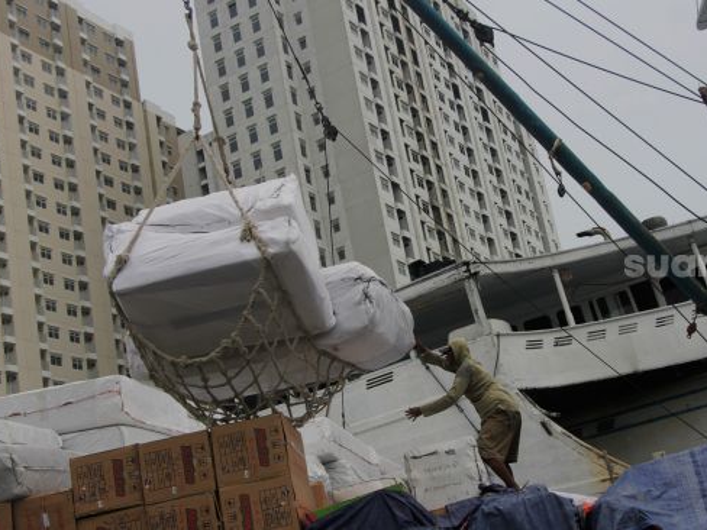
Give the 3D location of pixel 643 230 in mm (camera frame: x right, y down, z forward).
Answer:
(3812, -447, 12571)

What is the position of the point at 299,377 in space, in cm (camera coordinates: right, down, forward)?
(-42, 88, 758)

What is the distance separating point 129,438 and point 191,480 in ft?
14.8

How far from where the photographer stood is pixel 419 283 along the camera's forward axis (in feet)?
64.3

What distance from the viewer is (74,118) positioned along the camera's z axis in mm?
70625

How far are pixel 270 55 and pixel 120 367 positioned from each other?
74.5 ft

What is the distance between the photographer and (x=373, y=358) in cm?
772

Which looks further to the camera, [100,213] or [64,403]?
[100,213]

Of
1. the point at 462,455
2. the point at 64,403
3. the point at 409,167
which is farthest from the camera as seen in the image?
the point at 409,167

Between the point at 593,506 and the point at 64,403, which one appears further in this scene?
the point at 64,403

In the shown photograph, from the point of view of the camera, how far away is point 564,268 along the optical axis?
19963 millimetres

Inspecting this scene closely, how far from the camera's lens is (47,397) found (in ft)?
37.4

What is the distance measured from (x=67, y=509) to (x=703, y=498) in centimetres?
428

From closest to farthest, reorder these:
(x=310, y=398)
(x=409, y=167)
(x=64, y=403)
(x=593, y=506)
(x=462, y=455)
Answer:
(x=593, y=506), (x=310, y=398), (x=462, y=455), (x=64, y=403), (x=409, y=167)

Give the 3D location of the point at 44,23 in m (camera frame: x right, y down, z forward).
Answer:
(-22.67, -17.69, 71.64)

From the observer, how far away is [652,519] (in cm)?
612

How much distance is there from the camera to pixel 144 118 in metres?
77.7

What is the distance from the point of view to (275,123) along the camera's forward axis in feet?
200

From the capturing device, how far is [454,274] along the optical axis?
63.0 feet

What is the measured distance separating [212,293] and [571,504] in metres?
2.77

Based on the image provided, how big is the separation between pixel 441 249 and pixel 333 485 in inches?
1951

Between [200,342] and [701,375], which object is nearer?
[200,342]

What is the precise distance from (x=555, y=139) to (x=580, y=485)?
6.24m
